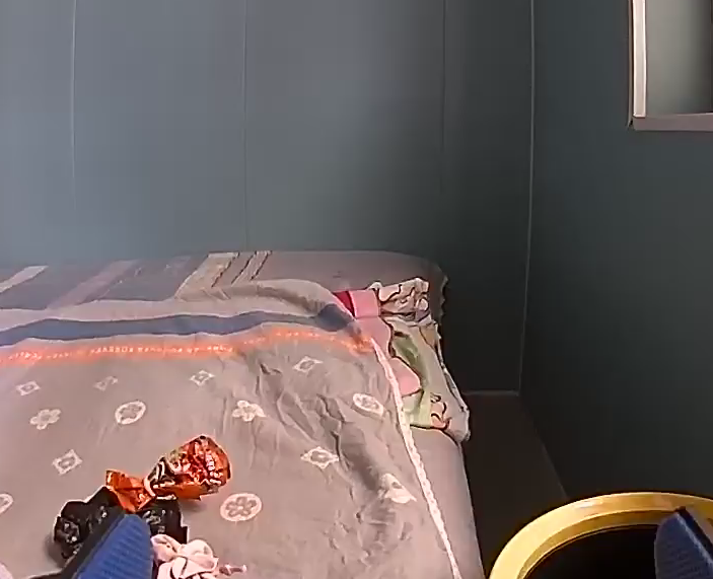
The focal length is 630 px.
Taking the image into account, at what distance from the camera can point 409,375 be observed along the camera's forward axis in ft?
2.823

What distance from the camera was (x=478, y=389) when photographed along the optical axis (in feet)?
6.528

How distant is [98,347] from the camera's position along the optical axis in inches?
38.85

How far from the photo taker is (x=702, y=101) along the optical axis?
964 mm

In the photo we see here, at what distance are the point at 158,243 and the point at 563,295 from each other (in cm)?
124.9

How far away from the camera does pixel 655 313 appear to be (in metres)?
0.908

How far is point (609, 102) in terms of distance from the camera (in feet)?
3.644

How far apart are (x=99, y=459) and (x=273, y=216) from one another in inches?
51.08

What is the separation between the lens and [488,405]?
1.896 m

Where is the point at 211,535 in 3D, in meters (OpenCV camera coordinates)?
(-0.139, 0.227, 0.542)

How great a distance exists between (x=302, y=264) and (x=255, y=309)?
0.684 meters

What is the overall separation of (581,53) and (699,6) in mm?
361

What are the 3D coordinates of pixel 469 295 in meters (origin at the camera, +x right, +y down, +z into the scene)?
(0.348, 0.017, 1.916)

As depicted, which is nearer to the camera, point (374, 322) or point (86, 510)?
point (86, 510)

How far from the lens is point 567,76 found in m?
1.390

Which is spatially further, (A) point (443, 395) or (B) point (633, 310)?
(B) point (633, 310)

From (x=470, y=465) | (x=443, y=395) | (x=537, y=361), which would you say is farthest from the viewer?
(x=537, y=361)

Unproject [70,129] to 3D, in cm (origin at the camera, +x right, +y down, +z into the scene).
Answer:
(-95.1, -53.9, 187.4)

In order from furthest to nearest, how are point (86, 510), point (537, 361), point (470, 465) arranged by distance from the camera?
point (537, 361) > point (470, 465) > point (86, 510)

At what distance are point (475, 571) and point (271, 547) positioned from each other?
183mm

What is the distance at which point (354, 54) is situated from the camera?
1.770 meters

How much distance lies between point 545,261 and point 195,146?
109.9 cm

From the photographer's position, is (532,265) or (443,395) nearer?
(443,395)
